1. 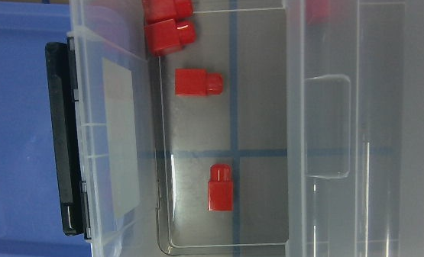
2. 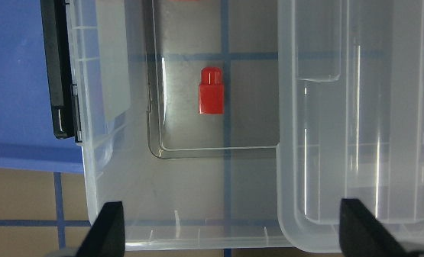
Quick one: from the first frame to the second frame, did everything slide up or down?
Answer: up
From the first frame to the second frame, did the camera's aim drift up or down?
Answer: down
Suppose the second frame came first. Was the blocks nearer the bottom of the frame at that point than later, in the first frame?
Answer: no
